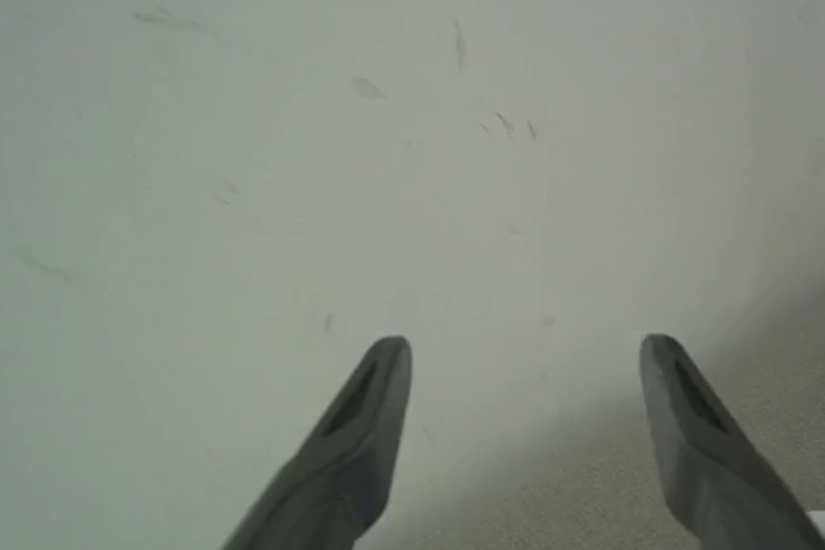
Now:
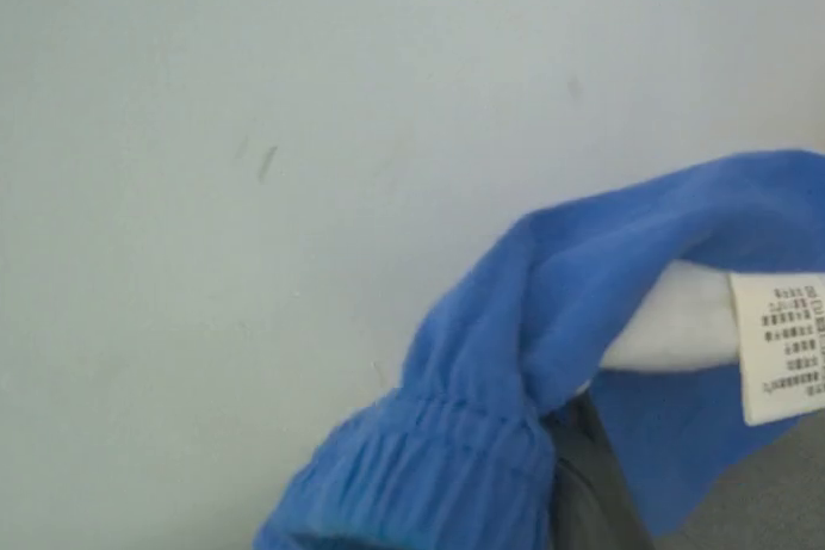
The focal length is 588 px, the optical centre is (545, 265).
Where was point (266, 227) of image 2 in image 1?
[312, 368]
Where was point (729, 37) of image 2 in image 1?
[611, 175]
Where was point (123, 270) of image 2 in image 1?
[234, 408]
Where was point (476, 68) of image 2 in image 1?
[423, 248]
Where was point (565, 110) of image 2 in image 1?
[495, 255]
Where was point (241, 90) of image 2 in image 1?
[283, 297]
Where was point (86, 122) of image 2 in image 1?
[204, 333]
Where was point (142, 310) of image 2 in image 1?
[248, 429]
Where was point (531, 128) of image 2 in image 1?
[473, 272]
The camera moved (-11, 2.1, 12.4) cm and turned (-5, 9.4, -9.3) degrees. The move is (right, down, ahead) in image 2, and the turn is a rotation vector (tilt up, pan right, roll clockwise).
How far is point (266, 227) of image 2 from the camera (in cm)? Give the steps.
Match in image 1: (312, 368)
Lens distortion: small
Corrected for the turn = (312, 368) rotated by (5, -9.4, 9.3) degrees = (184, 272)
Parallax in x = 184 − 266 = -82 px
Pixels from centre = 184 − 545 = -361 px
Depth = (focal length × move right − pixels from centre × move ahead) ÷ parallax = (588 × (-11) − (-361) × 12.4) ÷ (-82) = (-6468 − (-4476.4)) ÷ (-82) = -1991.6 ÷ (-82) = 24.3 cm
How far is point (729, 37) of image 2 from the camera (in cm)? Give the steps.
Match in image 1: (611, 175)
Lens distortion: small
Corrected for the turn = (611, 175) rotated by (5, -9.4, 9.3) degrees = (533, 127)
Parallax in x = 533 − 729 = -196 px
Pixels from centre = 533 − 545 = -12 px
Depth = (focal length × move right − pixels from centre × move ahead) ÷ parallax = (588 × (-11) − (-12) × 12.4) ÷ (-196) = (-6468 − (-148.8)) ÷ (-196) = -6319.2 ÷ (-196) = 32.2 cm
